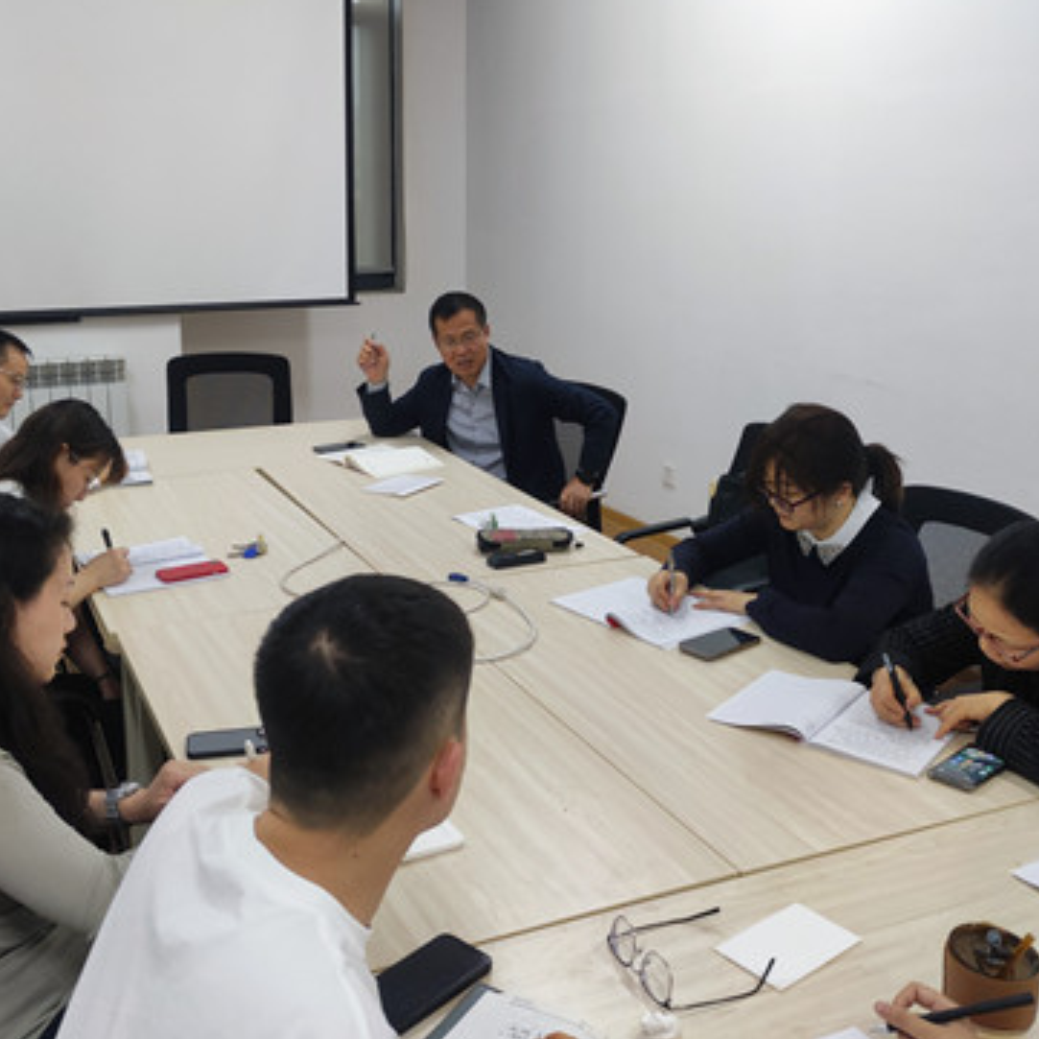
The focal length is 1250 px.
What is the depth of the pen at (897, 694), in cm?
212.9
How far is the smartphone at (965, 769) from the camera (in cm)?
195.7
